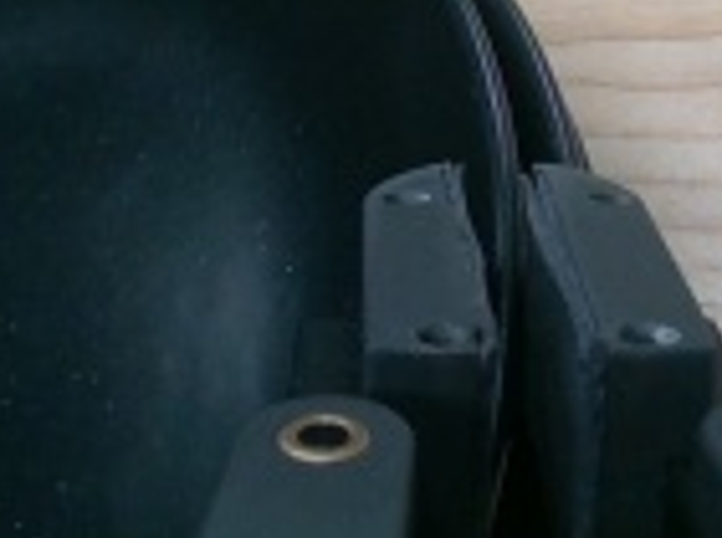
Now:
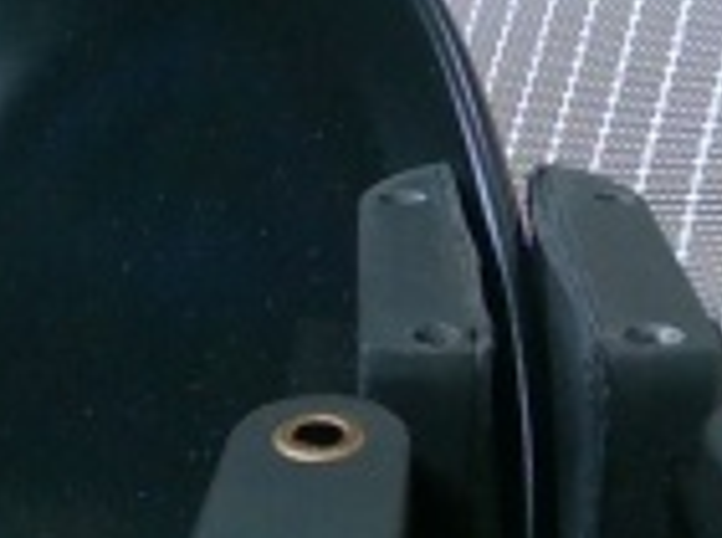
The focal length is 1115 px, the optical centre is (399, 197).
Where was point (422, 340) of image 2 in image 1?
on the gripper
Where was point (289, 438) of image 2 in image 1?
on the gripper
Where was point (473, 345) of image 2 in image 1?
on the gripper
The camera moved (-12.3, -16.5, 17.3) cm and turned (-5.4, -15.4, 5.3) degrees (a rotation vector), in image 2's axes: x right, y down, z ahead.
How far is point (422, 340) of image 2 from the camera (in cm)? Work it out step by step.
Same point in image 1: it moves with the camera, so can't triangulate
Estimated depth ≈ 8.0 cm
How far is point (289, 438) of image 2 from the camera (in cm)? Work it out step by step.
Same point in image 1: it moves with the camera, so can't triangulate
Estimated depth ≈ 7.1 cm
